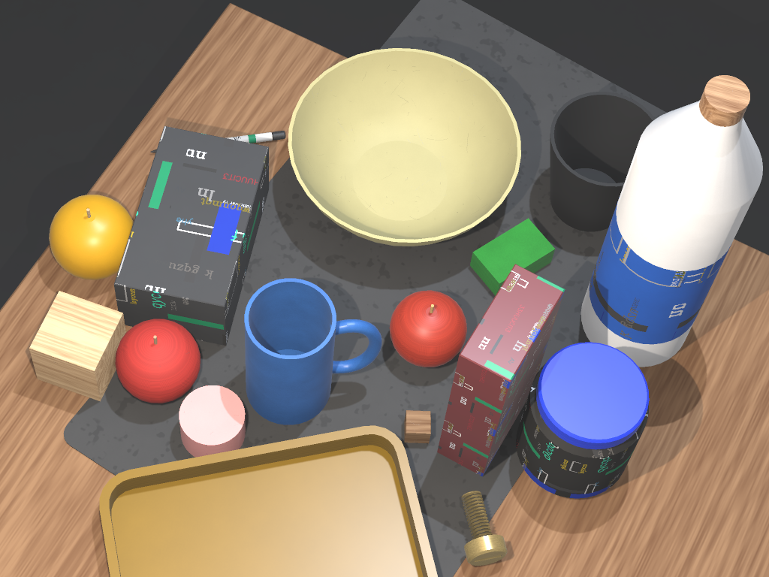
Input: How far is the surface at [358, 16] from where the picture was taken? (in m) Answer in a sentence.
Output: I'd estimate 2.27 m.
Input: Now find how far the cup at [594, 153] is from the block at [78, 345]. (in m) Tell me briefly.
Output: Looks like 0.46 m.
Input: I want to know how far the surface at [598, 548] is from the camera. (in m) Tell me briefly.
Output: Around 1.26 m.
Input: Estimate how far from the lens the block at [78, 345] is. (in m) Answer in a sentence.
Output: Its depth is about 1.25 m.
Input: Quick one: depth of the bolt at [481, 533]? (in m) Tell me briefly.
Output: Depth: 1.23 m.
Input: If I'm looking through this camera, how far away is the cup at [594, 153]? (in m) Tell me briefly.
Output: 1.40 m or so.
